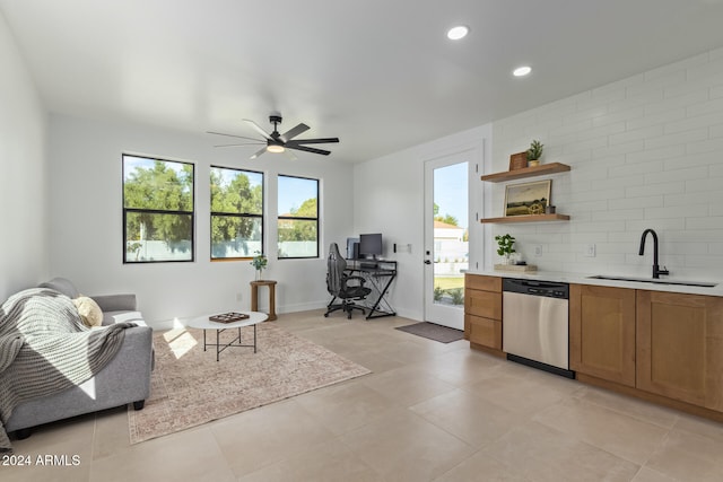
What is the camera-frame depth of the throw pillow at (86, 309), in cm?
297.3
